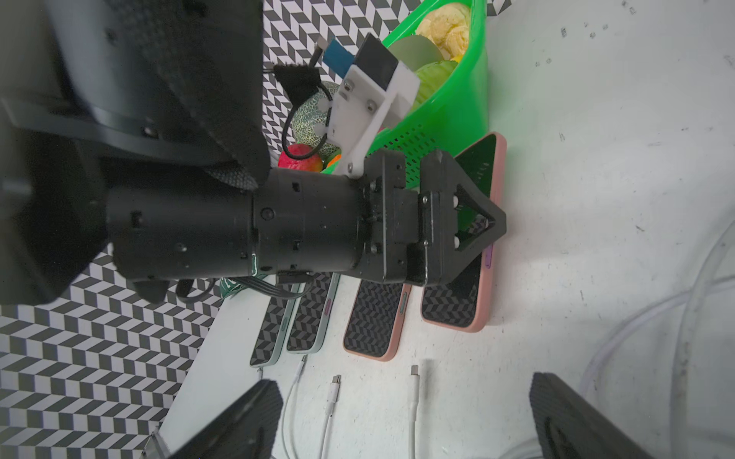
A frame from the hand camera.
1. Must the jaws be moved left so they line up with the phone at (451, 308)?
no
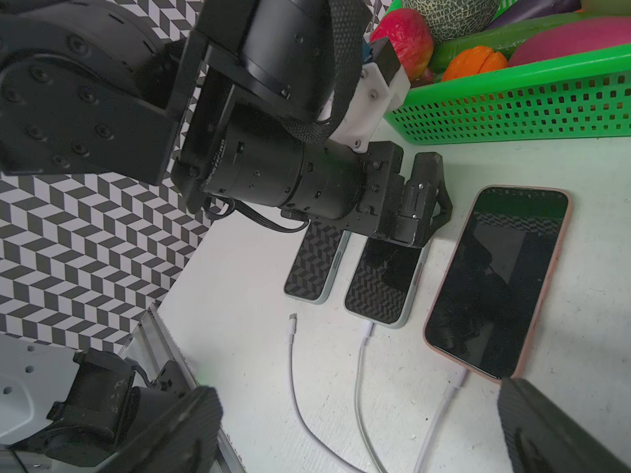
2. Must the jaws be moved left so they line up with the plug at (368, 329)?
no
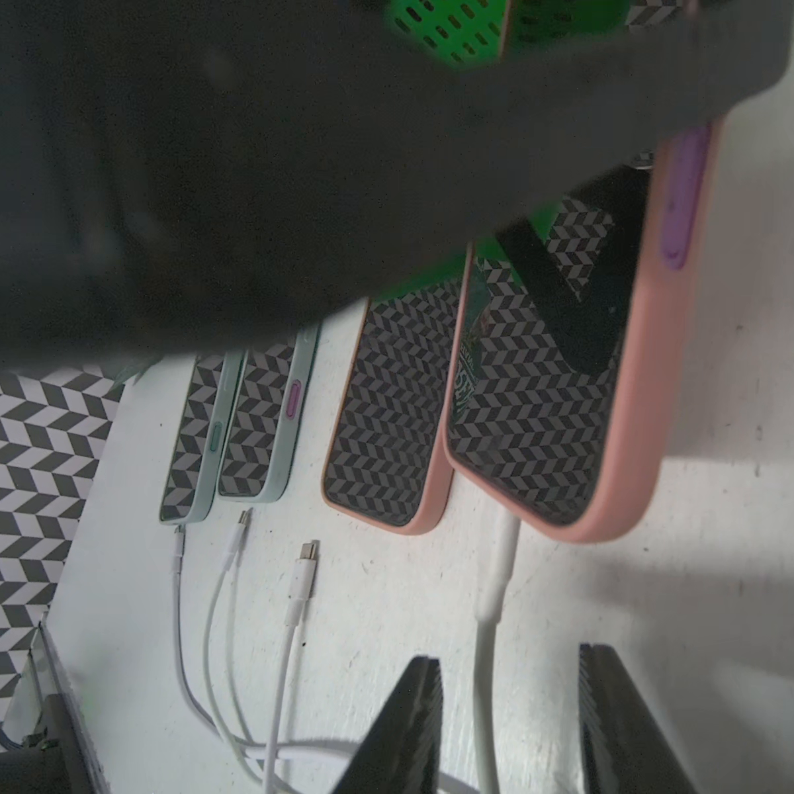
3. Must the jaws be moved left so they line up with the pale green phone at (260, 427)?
yes
